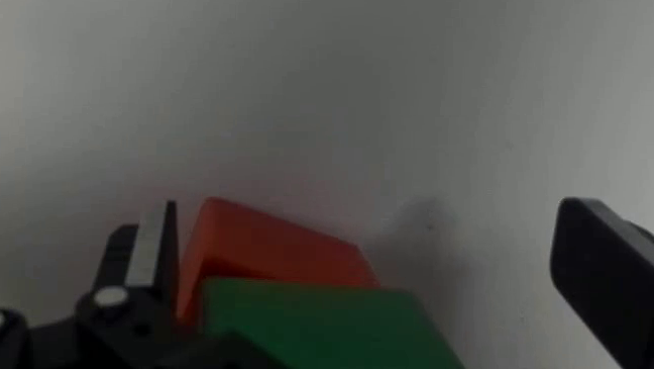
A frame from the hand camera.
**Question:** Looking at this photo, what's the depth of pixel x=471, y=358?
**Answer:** 23.3 cm

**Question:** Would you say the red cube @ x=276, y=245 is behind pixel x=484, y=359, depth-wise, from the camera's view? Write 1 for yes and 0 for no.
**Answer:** 0

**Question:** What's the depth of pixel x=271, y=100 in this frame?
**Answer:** 19.9 cm

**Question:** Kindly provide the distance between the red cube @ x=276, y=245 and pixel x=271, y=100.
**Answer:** 4.2 cm

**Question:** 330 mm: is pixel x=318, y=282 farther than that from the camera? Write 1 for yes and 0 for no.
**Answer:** 0

